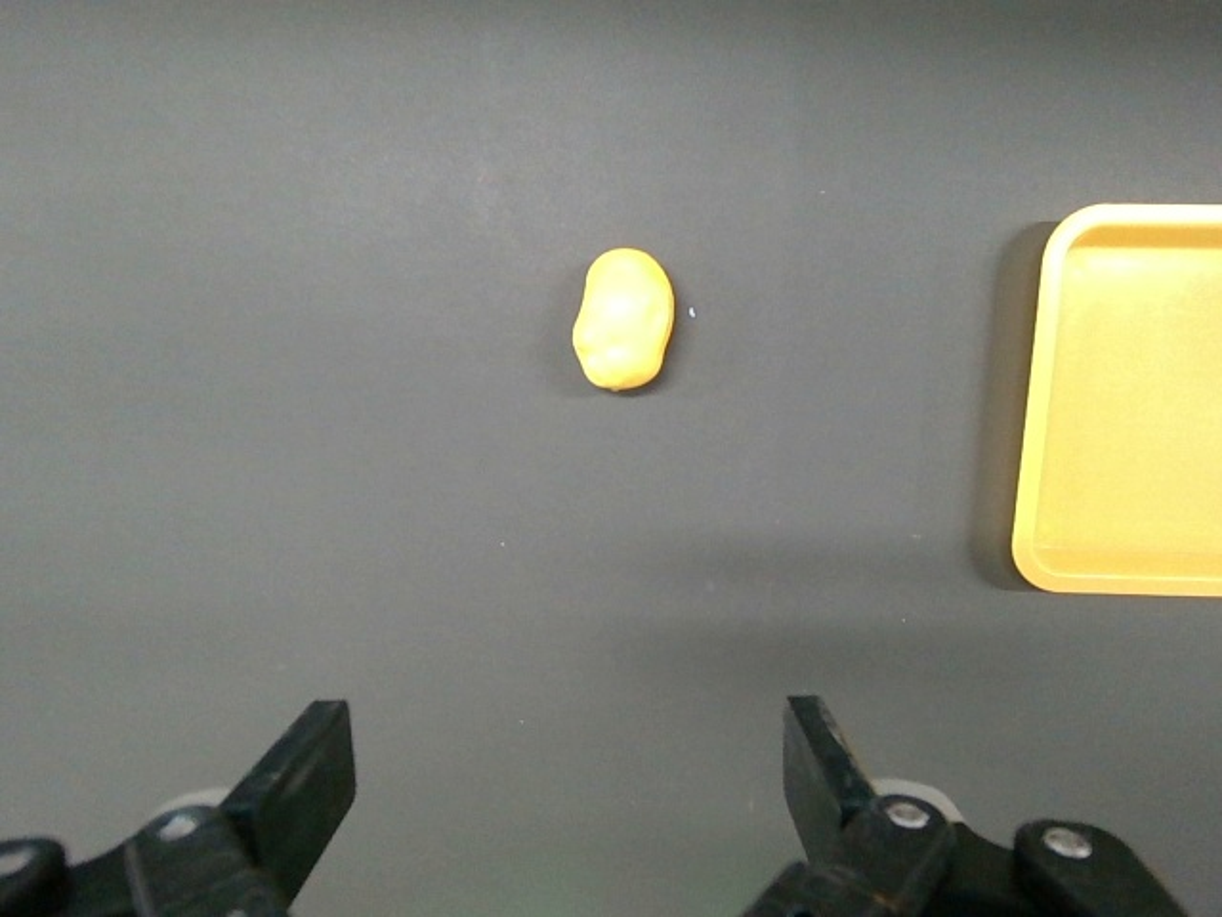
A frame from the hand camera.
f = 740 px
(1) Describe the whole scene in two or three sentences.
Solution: A lumpy, rounded yellow object rests on a plain dark grey surface. Part of a yellow tray with rounded corners is visible at the right edge. The two black fingers of a gripper reach in from the bottom of the picture.
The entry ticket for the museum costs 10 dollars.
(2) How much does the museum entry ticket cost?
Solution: 10 dollars
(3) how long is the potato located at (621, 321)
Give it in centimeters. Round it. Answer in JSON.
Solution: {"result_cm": 9}
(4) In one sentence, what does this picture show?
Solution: It shows a grey surface with a small lumpy yellow object and a partly visible yellow tray, seen from above a black two-fingered gripper.
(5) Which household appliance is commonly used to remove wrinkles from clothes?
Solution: An iron
